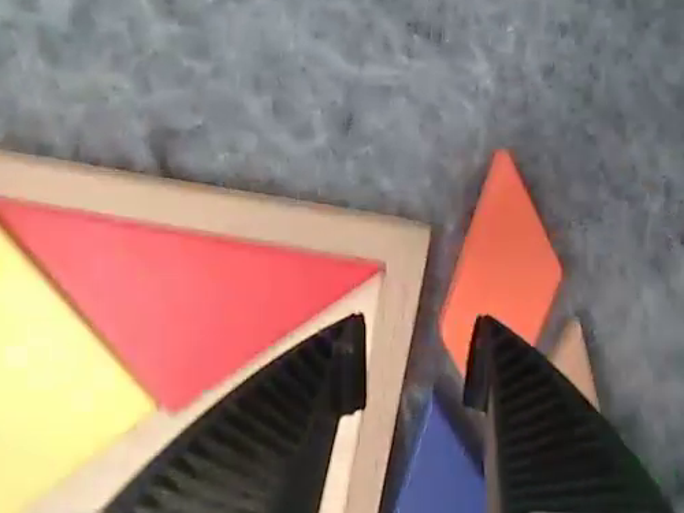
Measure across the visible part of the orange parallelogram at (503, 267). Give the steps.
Real size ≈ 2.8 cm
Opposite edges: (460, 253), (558, 286)
Size in the image = √((558 - 460)² + (286 - 253)²) = 103 px
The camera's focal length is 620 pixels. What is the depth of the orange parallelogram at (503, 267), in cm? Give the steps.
Distance from the camera = focal length × real size / size in the image = 620 × 2.8 / 103 = 16.9 cm
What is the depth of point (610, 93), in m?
0.16
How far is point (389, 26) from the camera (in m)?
0.15
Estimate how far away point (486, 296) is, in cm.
16.5
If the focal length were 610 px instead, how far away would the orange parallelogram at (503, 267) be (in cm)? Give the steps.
Distance from the camera = focal length × real size / size in the image = 610 × 2.8 / 103 = 16.6 cm
